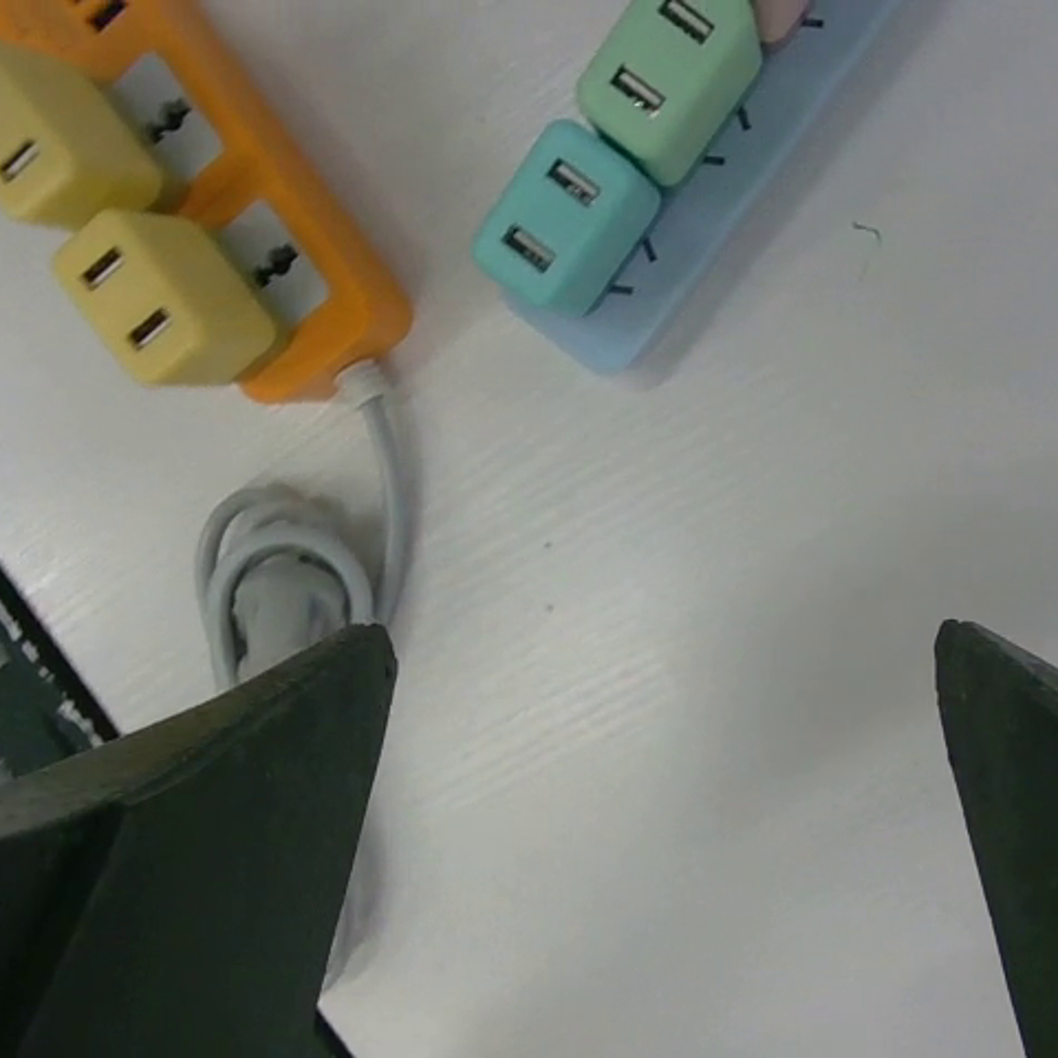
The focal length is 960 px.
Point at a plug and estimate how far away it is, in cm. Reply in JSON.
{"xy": [162, 296], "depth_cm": 22.7}
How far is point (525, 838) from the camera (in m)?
0.327
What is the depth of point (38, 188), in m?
0.225
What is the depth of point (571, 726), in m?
0.317
